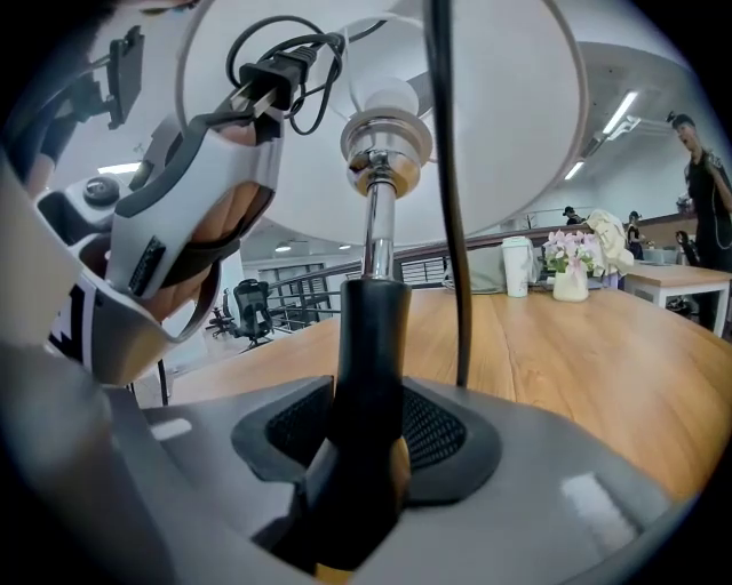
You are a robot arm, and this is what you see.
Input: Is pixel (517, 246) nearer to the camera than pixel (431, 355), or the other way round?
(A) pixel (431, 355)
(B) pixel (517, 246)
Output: (A)
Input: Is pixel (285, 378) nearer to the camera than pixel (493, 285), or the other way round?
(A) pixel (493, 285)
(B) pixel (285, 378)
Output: (B)
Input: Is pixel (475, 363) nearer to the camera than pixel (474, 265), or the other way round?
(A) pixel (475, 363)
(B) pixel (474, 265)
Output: (A)
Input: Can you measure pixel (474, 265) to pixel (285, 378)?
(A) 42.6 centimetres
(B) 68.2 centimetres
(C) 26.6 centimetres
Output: (B)
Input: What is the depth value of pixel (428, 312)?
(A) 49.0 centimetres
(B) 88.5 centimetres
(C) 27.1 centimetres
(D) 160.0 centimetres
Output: (A)
